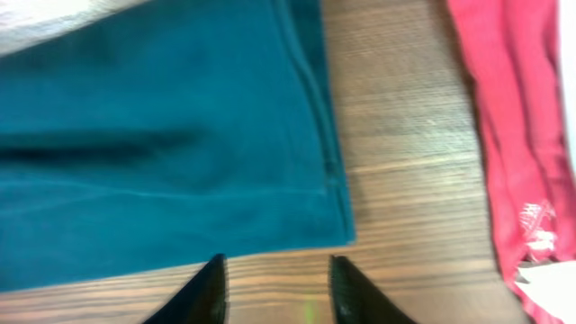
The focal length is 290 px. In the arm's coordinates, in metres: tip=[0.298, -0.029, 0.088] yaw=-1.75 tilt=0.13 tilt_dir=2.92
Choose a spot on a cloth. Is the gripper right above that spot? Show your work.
Cloth: at (171, 161)
Where the gripper would land: (286, 133)
Error right in the image ~ -0.075 m
Error up in the image ~ -0.022 m
Image right, in the arm's axes = (cos(yaw), sin(yaw)) = (cos(-1.75), sin(-1.75)) = (-0.178, -0.984)
Image up, in the arm's axes = (-sin(yaw), cos(yaw)) = (0.984, -0.178)
Move = error right * image right + error up * image up = -0.075 * (-0.178, -0.984) + (-0.022) * (0.984, -0.178) = (-0.008, 0.078) m
New position = tip + move = (0.298, -0.029) + (-0.008, 0.078) = (0.290, 0.049) m
Length of the move = sqrt((-0.008)**2 + 0.078**2) = 0.078 m
Lined up (within 0.02 m)? 0.078 >= 0.02, so no
